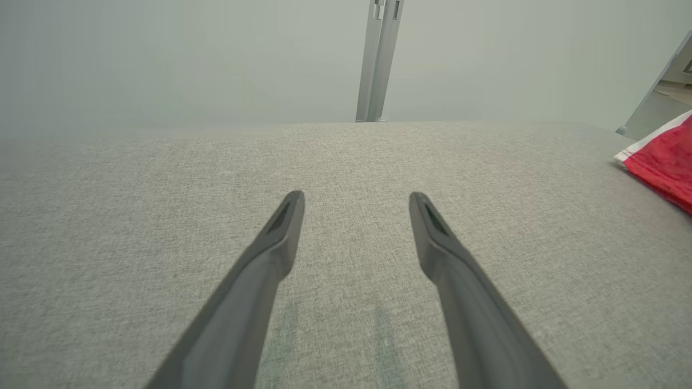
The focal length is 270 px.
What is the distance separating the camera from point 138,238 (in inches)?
6.30

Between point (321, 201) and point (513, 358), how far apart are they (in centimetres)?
16.4

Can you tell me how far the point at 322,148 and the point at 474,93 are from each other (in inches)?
24.24

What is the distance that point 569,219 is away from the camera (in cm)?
21.8

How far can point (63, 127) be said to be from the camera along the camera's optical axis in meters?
0.509

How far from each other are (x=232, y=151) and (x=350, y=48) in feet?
1.397

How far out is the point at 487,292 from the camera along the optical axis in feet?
0.207

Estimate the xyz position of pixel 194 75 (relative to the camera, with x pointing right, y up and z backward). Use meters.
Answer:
(-0.312, 0.220, -0.521)

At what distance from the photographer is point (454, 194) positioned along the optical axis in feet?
0.746

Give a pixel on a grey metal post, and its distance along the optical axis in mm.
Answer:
(379, 60), 606 mm

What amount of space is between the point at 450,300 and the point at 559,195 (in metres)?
0.250

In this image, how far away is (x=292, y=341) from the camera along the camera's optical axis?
0.124 metres

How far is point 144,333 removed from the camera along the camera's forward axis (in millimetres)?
119

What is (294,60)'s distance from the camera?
552 millimetres

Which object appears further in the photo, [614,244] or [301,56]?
[301,56]

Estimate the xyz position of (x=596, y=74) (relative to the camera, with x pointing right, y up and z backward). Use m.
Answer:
(0.749, 0.328, -0.761)

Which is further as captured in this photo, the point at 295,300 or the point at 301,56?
the point at 301,56
